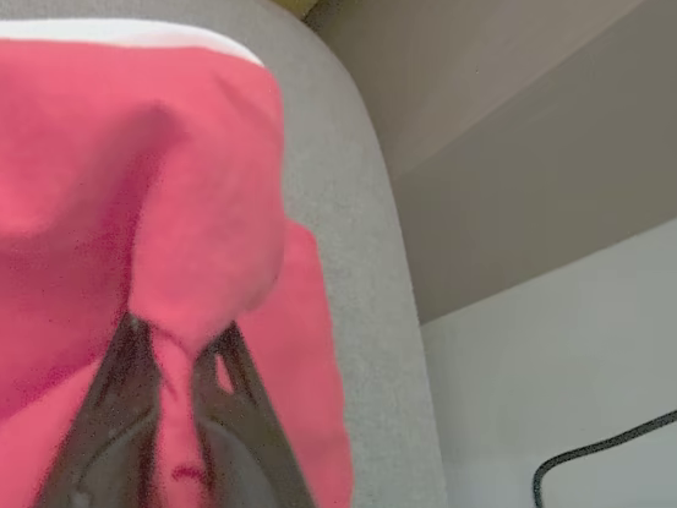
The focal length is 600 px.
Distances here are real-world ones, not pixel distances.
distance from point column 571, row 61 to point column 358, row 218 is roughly 13.1 centimetres
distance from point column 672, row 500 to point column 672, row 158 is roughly 25.2 centimetres
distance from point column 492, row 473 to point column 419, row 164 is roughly 30.5 centimetres
